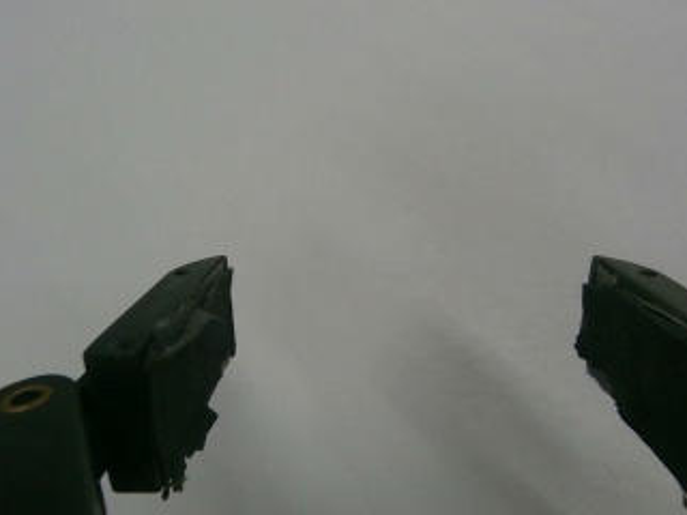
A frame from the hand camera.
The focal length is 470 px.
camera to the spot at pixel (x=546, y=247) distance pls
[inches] 5.9 in
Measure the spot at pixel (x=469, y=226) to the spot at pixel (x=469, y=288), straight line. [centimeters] 2.3 cm
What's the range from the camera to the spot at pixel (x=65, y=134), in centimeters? 20.2 cm
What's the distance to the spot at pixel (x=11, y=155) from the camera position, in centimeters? 20.1 cm
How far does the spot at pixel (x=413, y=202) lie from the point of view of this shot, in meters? 0.165 m
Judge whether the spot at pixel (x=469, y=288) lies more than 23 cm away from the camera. nope
